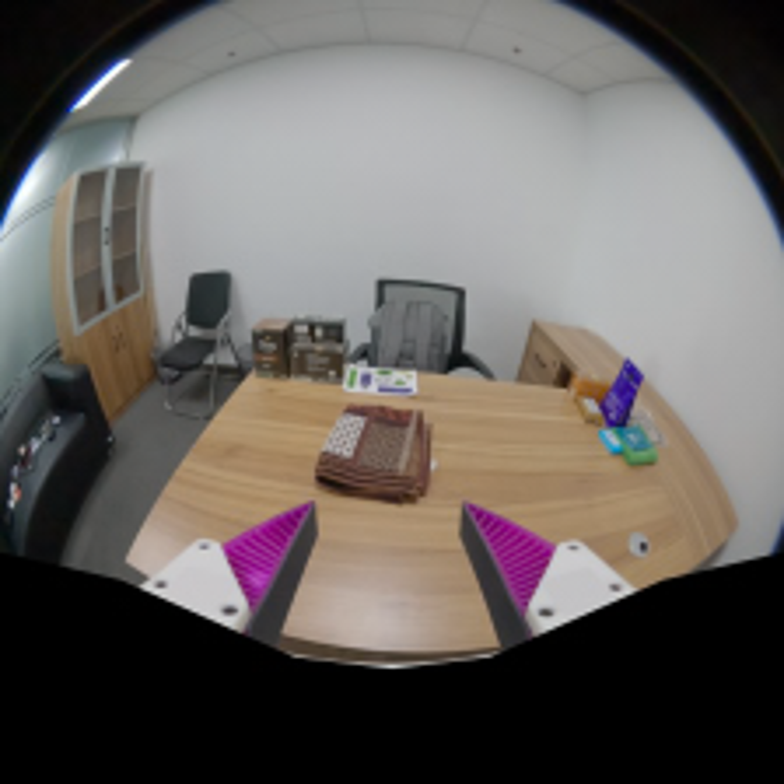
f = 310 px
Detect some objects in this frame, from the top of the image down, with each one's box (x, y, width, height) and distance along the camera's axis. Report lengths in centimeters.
1. black mesh office chair: [158, 270, 84, 150], 177.5 cm
2. black mesh office chair: [350, 280, 144, 98], 135.7 cm
3. gray backpack: [368, 301, 80, 73], 123.7 cm
4. brown cardboard box: [290, 315, 56, 31], 72.5 cm
5. brown cardboard box: [252, 318, 38, 60], 74.1 cm
6. wooden cabinet: [518, 322, 60, 66], 137.4 cm
7. brown cardboard box: [290, 343, 56, 42], 76.9 cm
8. purple sign: [598, 360, 46, 67], 70.7 cm
9. brown cardboard box: [567, 374, 45, 28], 82.2 cm
10. brown folded cloth: [315, 406, 115, 94], 54.1 cm
11. green packet: [612, 427, 46, 39], 62.0 cm

